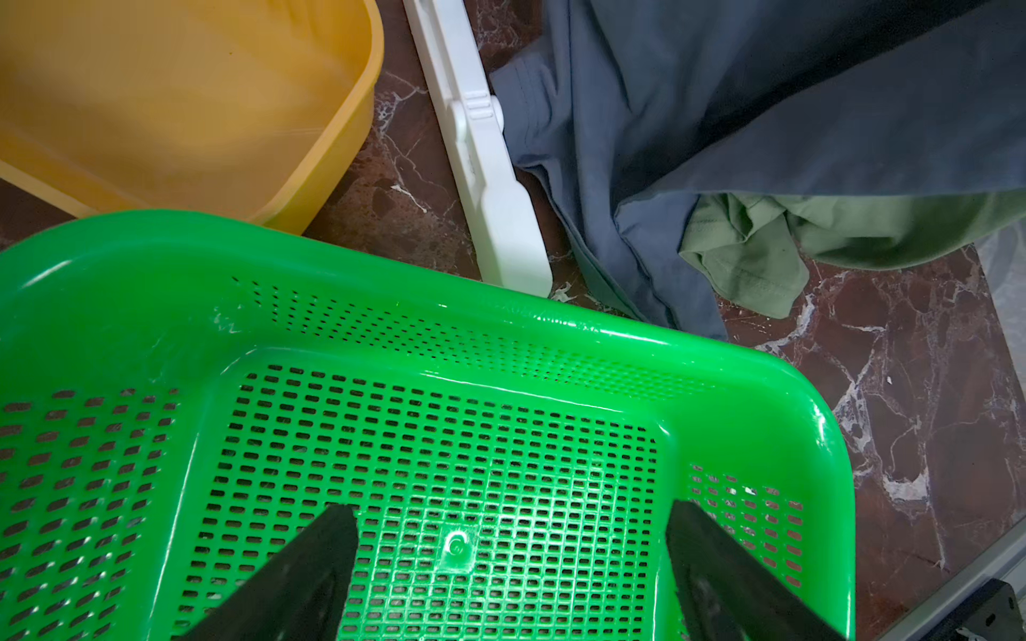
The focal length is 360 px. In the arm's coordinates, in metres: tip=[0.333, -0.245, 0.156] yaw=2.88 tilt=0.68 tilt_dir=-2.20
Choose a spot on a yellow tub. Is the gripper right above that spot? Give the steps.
Yellow tub: at (201, 105)
Spot straight below the gripper: (450, 440)
Offset right in the picture ≈ -0.150 m
Offset up in the picture ≈ 0.185 m
Picture right, in the arm's axes = (cos(yaw), sin(yaw)) = (cos(2.88), sin(2.88)) = (-0.966, 0.259)
Picture up, in the arm's axes = (-sin(yaw), cos(yaw)) = (-0.259, -0.966)
Move = offset right × picture right + offset up × picture up = -0.150 × (-0.966, 0.259) + 0.185 × (-0.259, -0.966) = (0.097, -0.218) m
Target = tip + move = (0.333, -0.245) + (0.097, -0.218) = (0.430, -0.463) m
Distance to move = √(0.097² + (-0.218)²) = 0.239 m
Lined up (within 0.02 m)? 0.239 ≥ 0.02, so no
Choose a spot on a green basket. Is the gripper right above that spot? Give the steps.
Green basket: at (243, 375)
Spot straight below the gripper: (450, 440)
Offset right in the picture ≈ -0.116 m
Offset up in the picture ≈ 0.038 m
Picture right, in the arm's axes = (cos(yaw), sin(yaw)) = (cos(2.88), sin(2.88)) = (-0.966, 0.259)
Picture up, in the arm's axes = (-sin(yaw), cos(yaw)) = (-0.259, -0.966)
Move = offset right × picture right + offset up × picture up = -0.116 × (-0.966, 0.259) + 0.038 × (-0.259, -0.966) = (0.102, -0.067) m
Target = tip + move = (0.333, -0.245) + (0.102, -0.067) = (0.435, -0.312) m
Distance to move = √(0.102² + (-0.067)²) = 0.122 m
Lined up (within 0.02 m)? 0.122 ≥ 0.02, so no
